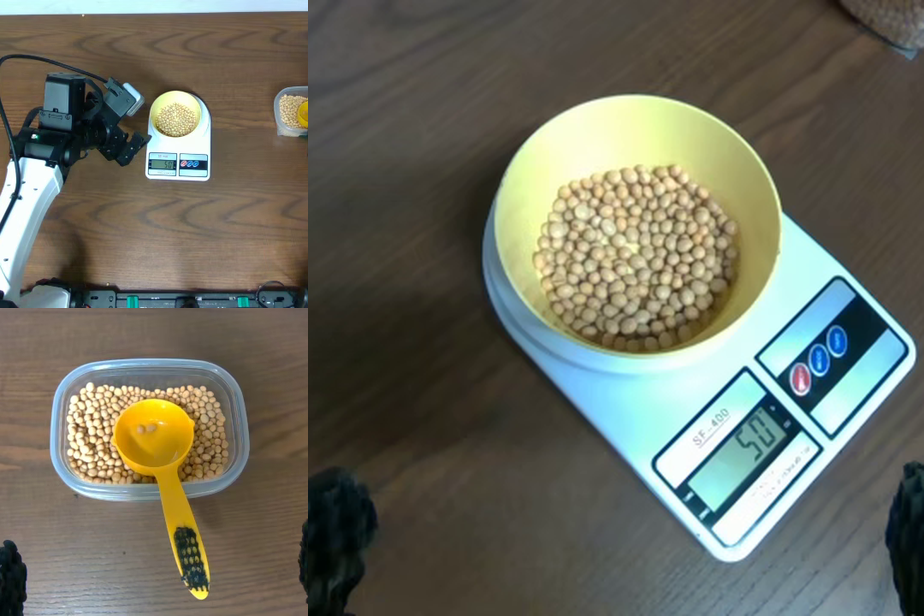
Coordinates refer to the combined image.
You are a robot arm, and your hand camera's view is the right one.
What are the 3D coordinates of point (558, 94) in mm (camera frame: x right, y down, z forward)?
(-36, -135, 354)

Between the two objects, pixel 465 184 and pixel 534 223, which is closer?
pixel 534 223

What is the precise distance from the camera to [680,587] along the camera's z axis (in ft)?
0.857

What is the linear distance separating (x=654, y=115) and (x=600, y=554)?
21.0 cm

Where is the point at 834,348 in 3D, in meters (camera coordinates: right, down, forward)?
(0.114, 0.021, 0.285)

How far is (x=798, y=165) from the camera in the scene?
34.1cm

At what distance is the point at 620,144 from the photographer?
274mm

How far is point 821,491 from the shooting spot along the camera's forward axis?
276 mm

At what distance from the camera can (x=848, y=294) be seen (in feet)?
0.961

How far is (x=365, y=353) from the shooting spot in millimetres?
297

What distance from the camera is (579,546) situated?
0.267m

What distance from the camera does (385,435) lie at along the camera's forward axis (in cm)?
28.3

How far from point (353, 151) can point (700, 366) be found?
0.242 m

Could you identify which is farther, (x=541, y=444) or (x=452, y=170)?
(x=452, y=170)

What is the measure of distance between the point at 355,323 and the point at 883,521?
29.2 centimetres

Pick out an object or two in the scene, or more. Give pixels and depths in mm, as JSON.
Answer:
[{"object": "scale", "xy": [631, 407], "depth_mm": 268}, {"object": "beans", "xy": [641, 253], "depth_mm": 273}, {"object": "bowl", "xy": [596, 139], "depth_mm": 268}]

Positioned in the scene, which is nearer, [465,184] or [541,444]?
[541,444]

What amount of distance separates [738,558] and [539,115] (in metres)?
0.274
